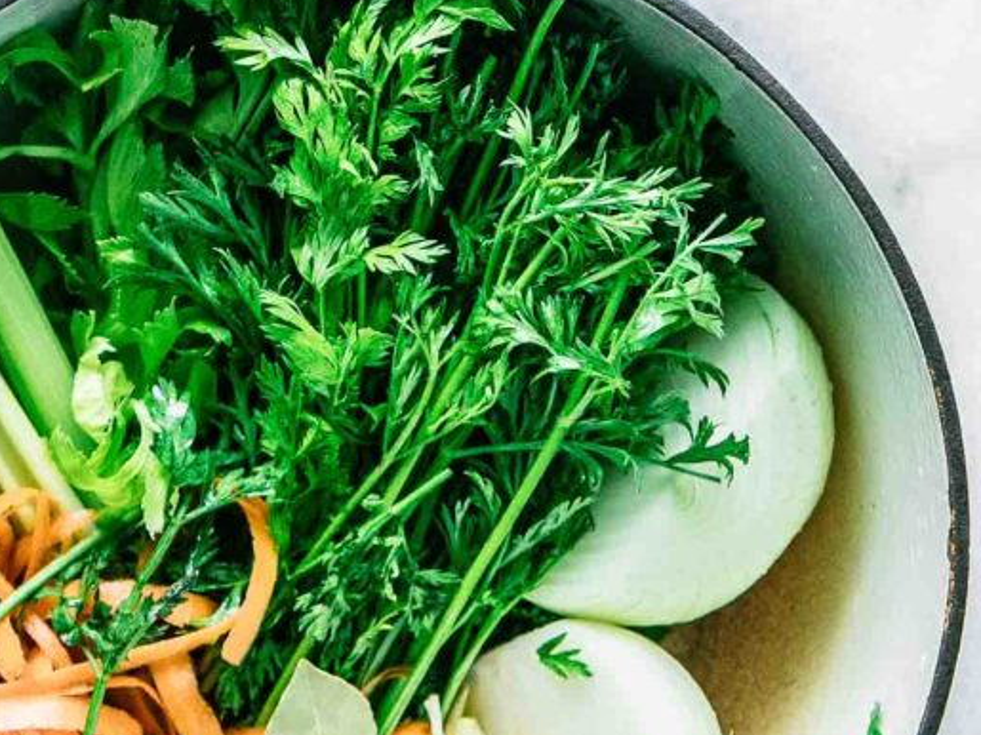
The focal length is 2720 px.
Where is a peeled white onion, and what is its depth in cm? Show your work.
Location: (705, 518)
Edge pixels: (612, 619), (814, 339)
Size in the image = sqrt((814 - 612)**2 + (619 - 339)**2) = 345 px
Actual size ~ 7.1 cm
Distance from the camera = focal length * actual size / size in the image = 2720 * 7.1 / 345 = 56.0 cm
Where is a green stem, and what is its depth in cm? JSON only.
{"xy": [500, 530], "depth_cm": 54.7}
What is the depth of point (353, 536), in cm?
53.8
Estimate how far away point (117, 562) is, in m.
0.558
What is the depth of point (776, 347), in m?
0.554
